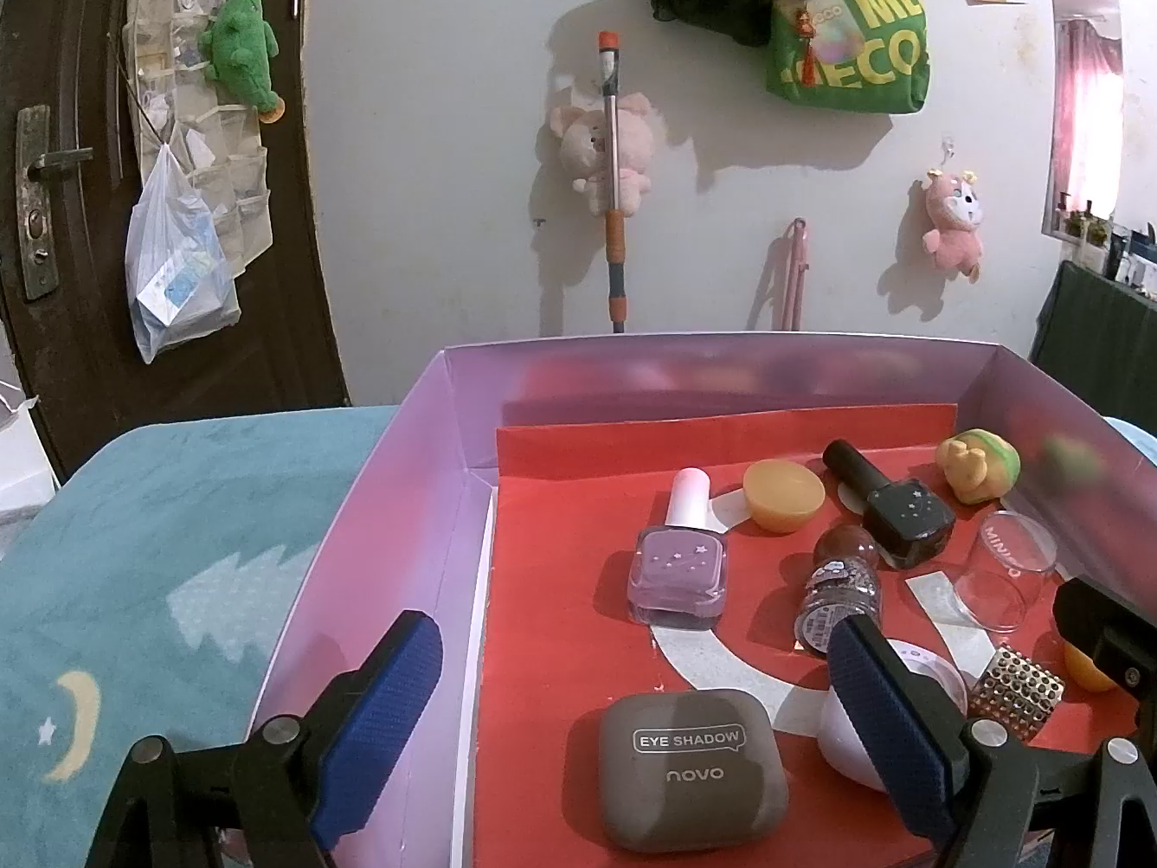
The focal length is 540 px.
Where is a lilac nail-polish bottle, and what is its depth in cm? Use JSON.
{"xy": [677, 583], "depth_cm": 18.3}
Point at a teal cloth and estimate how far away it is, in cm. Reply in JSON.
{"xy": [205, 571], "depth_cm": 20.2}
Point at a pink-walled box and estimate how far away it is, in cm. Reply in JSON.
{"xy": [408, 540], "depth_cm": 17.2}
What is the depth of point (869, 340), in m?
0.251
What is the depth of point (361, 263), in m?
1.039
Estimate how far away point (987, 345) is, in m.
0.256
